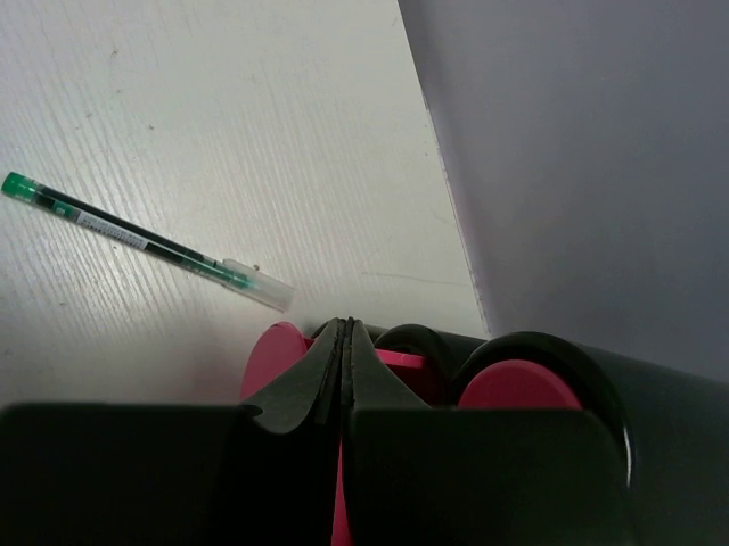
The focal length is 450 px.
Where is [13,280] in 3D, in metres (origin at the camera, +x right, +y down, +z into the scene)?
(-0.150, 0.000, 0.187)

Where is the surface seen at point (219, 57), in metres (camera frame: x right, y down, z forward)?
(-0.080, -0.122, 0.243)

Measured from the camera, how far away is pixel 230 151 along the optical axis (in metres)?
0.24

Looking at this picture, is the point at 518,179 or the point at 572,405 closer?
the point at 572,405

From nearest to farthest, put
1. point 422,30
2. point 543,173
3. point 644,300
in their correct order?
point 644,300, point 543,173, point 422,30

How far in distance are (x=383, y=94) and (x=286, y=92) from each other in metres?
0.08

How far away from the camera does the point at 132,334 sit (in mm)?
214

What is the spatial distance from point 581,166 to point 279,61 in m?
0.20

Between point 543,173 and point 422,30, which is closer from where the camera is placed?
point 543,173

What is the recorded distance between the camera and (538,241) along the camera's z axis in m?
0.32

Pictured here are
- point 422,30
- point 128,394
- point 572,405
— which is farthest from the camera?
point 422,30

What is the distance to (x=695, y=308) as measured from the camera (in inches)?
9.93

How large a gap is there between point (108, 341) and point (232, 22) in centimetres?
18.4

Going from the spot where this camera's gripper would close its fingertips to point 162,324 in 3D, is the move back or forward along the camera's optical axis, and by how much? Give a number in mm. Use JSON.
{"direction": "forward", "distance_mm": 73}

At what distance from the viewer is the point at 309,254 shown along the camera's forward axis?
0.893 feet

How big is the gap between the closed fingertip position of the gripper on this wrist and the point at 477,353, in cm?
4.9

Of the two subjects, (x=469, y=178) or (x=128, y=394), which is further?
(x=469, y=178)

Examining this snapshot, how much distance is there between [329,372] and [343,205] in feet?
0.66

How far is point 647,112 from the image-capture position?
0.783 ft

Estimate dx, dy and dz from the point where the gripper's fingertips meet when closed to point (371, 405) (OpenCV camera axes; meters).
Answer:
(0.008, 0.006, -0.069)

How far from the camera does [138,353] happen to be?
0.705 feet

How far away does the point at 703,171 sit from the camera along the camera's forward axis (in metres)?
0.23

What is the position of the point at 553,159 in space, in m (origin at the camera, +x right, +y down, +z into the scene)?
(0.122, -0.078, 0.288)

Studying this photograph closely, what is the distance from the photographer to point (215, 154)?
0.24 m

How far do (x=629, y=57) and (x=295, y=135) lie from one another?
0.622 feet

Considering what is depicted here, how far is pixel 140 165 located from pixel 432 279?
20.6 centimetres

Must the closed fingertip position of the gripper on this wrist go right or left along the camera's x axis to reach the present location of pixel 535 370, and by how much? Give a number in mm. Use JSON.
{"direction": "right", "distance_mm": 60}
